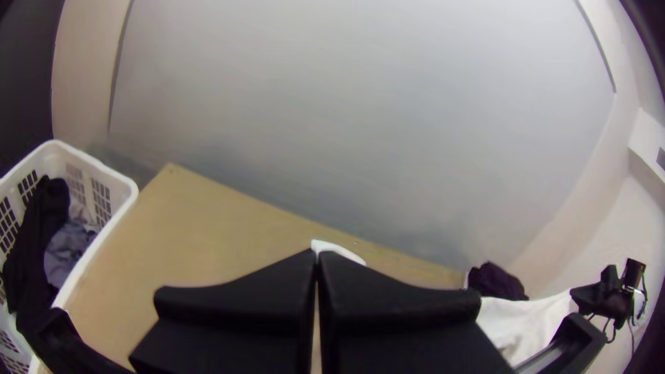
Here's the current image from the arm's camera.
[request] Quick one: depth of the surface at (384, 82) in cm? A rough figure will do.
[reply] 52 cm.
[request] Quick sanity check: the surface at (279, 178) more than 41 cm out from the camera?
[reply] Yep.
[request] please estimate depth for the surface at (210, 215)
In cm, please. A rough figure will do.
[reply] 46 cm.
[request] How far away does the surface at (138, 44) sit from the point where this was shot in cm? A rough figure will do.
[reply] 45 cm.
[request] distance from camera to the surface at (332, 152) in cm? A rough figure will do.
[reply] 63 cm.
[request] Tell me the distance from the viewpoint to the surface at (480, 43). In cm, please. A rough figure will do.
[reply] 42 cm.
